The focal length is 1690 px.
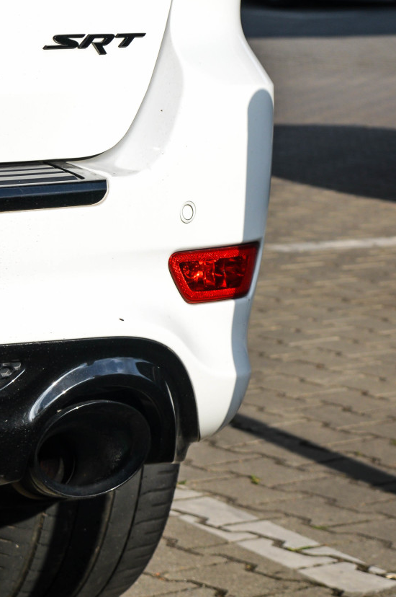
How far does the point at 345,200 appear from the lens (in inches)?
330

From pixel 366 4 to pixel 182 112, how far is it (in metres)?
16.9

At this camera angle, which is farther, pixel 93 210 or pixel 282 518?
pixel 282 518

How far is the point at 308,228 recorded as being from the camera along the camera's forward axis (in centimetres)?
768

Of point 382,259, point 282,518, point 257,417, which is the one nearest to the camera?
point 282,518

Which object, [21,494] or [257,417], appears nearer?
[21,494]

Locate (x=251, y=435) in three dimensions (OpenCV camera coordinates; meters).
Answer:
(0.15, 0.38, 4.76)

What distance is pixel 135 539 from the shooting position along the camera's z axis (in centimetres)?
320

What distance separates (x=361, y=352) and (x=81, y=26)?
3252 millimetres

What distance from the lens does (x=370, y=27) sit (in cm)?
1646

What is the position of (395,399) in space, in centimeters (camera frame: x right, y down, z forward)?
(59, 30, 508)

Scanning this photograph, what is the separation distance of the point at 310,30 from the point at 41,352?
14044mm

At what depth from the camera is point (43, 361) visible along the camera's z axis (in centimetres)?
244

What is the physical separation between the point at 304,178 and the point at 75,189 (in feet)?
21.5

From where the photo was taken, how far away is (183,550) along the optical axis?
3.87m

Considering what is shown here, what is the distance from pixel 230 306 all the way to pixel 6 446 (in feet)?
1.49

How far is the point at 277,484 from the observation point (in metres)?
4.33

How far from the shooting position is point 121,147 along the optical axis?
8.38 ft

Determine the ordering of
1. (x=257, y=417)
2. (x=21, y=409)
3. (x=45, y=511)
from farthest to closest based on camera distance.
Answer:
(x=257, y=417) > (x=45, y=511) > (x=21, y=409)

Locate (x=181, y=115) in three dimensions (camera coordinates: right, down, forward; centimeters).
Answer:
(-2, -28, 258)

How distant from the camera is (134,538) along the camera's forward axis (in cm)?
320

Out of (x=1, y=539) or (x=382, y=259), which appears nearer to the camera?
(x=1, y=539)

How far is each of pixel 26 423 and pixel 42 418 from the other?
0.09 ft
